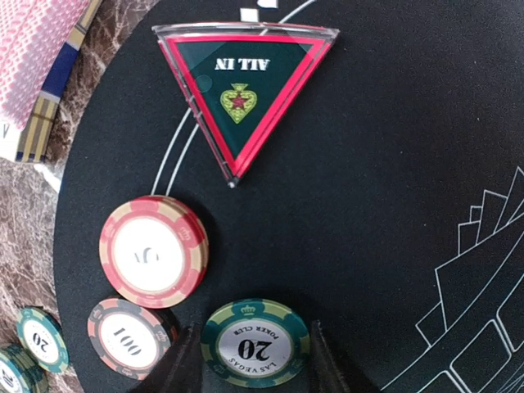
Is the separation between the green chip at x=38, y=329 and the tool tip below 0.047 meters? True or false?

False.

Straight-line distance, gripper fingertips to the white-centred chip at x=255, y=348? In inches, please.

My estimate: 0.2 inches.

